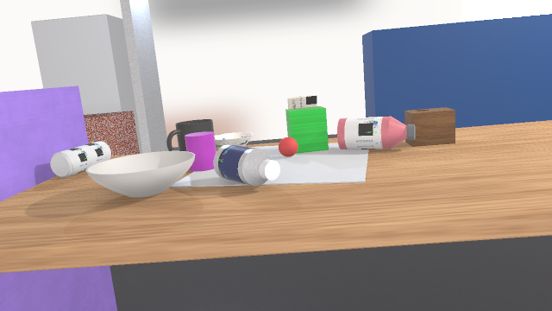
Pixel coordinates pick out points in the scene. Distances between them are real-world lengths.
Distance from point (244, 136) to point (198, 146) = 0.194 m
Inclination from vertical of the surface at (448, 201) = 90°
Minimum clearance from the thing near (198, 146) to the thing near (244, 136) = 0.113 m
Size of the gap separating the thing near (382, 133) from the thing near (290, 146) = 0.081 m
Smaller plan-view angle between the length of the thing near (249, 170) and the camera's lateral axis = 51°
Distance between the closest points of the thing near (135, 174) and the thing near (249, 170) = 0.031 m
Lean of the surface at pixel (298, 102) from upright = 17°
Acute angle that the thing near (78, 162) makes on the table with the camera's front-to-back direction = 16°
